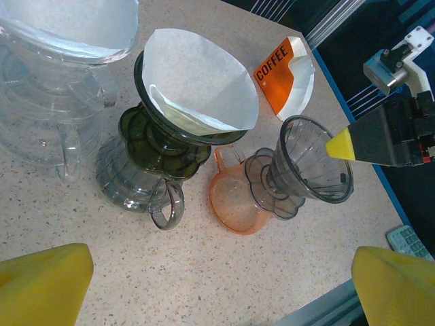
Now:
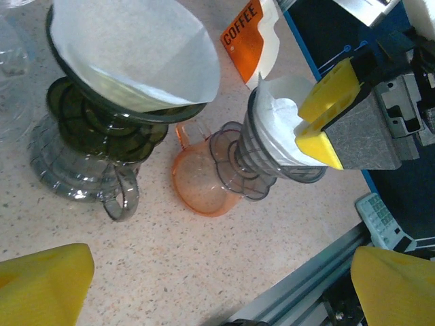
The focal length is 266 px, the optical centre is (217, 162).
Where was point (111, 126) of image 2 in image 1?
[165, 147]
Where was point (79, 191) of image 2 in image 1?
[132, 202]
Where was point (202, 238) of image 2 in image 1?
[233, 254]
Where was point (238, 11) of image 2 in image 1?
[270, 52]
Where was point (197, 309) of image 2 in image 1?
[227, 320]
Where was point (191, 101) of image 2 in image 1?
[236, 128]
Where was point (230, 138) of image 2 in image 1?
[262, 162]
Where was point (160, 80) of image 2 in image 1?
[208, 111]
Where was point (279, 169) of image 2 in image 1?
[307, 189]
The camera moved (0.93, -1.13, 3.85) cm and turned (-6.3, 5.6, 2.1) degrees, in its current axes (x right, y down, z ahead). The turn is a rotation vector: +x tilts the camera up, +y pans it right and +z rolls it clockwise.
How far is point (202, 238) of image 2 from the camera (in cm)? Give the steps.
In image 1: (233, 254)
Lens distortion: small
Corrected for the turn = (233, 254) rotated by (6.3, -5.6, -2.1) degrees = (210, 222)
Shift in y = 222 - 238 = -16 px
Pixels from centre = 222 - 162 = 60 px
Depth = (focal length * move down - pixels from centre * move ahead) / shift = (266 * (-1.13) - 60 * 3.85) / (-16) = (-300.58 - 231) / (-16) = -531.58 / (-16) = 33.2 cm
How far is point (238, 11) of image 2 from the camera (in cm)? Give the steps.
In image 1: (270, 52)
Lens distortion: small
Corrected for the turn = (270, 52) rotated by (6.3, -5.6, -2.1) degrees = (241, 16)
Shift in y = 16 - 11 = 5 px, too small to triangulate
Depth by eye ~ 63.2 cm
